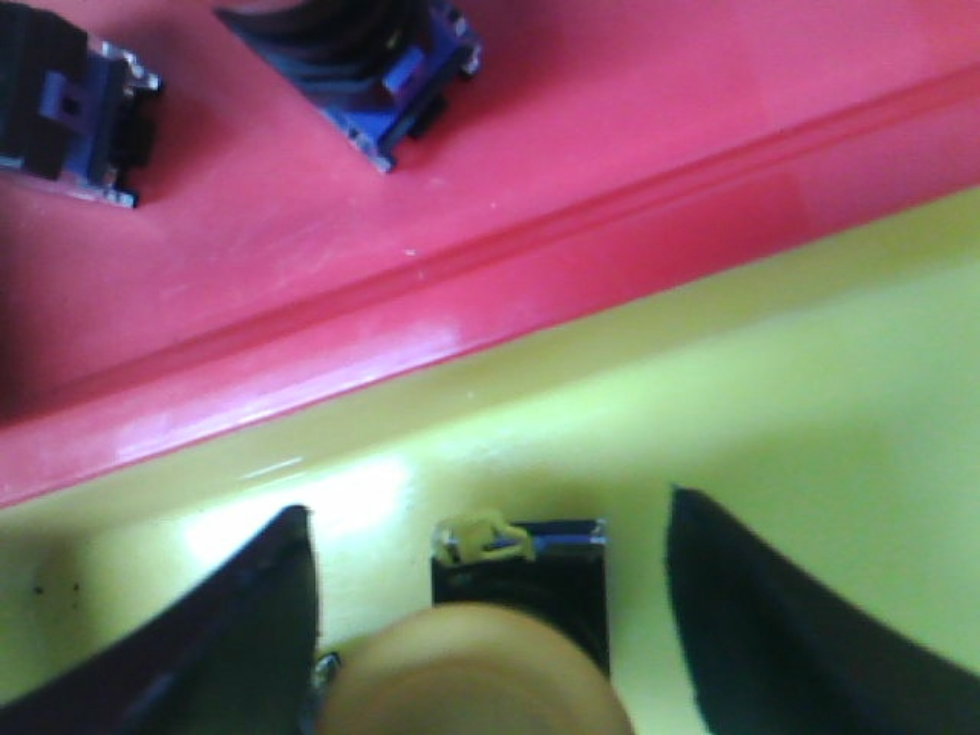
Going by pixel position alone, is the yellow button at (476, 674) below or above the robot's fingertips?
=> In the photo, the yellow button at (476, 674) is below the robot's fingertips.
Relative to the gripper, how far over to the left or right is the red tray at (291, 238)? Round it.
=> Maybe 5 cm to the left.
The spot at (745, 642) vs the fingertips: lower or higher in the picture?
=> The spot at (745, 642) is lower in the picture.
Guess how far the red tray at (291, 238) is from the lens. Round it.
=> 16 cm.
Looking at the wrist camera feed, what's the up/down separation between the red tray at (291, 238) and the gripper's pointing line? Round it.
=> Roughly 4 cm up.
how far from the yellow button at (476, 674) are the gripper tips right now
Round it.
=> I estimate 3 cm.
